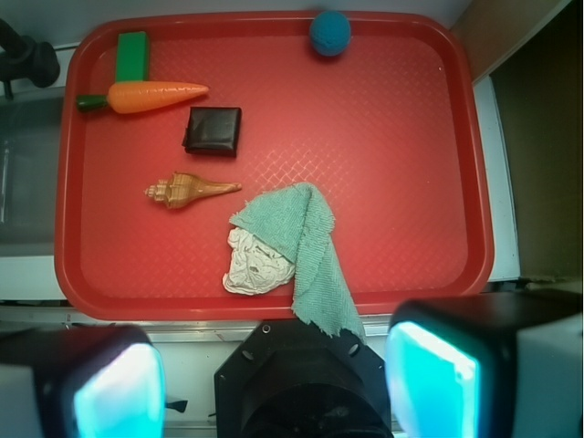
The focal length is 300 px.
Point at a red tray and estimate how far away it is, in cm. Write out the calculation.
Location: (411, 182)
Edges: (59, 169), (483, 162)
Span in the image = √((483 - 59)² + (169 - 162)²) = 424 px
Physical span ≈ 39.5 cm
Depth = focal length × physical span / span in the image = 300 × 39.5 / 424 = 27.9 cm
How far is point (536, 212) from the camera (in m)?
0.262
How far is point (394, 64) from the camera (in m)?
0.290
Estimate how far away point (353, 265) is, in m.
0.277
